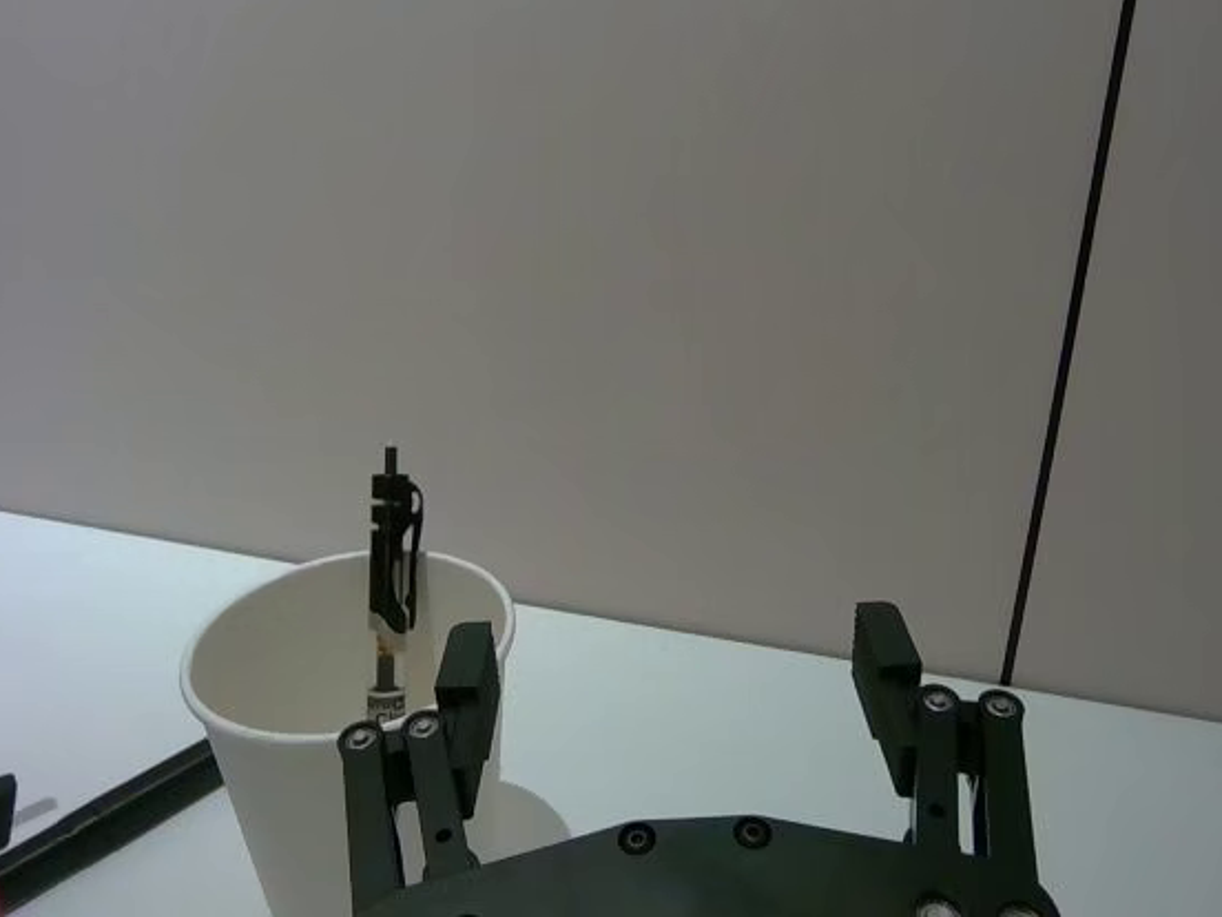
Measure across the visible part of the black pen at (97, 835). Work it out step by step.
True size ≈ 2.0 cm
Edge pixels: (80, 806), (108, 854)
Size in the image = √((108 - 80)² + (854 - 806)²) = 56 px
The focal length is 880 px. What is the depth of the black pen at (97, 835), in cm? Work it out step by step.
Distance from the camera = focal length × true size / size in the image = 880 × 2.0 / 56 = 31.4 cm
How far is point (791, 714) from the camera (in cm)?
37.9
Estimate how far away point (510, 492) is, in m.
0.43
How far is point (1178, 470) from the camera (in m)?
0.34
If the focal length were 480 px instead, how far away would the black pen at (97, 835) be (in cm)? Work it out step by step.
Distance from the camera = focal length × true size / size in the image = 480 × 2.0 / 56 = 17.1 cm
